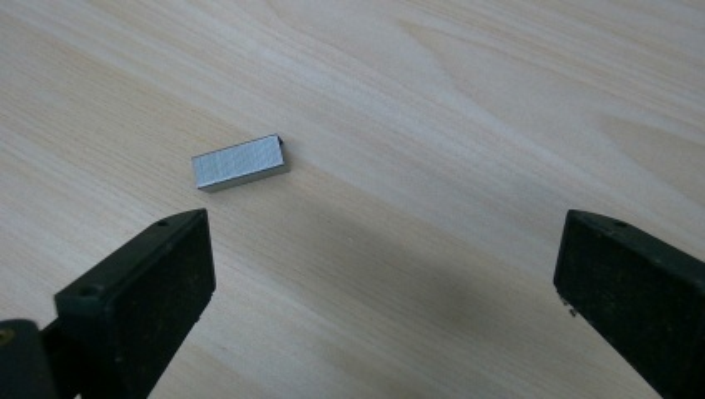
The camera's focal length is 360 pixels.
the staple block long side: 34 mm.
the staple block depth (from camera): 132 mm.
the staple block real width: 14 mm.
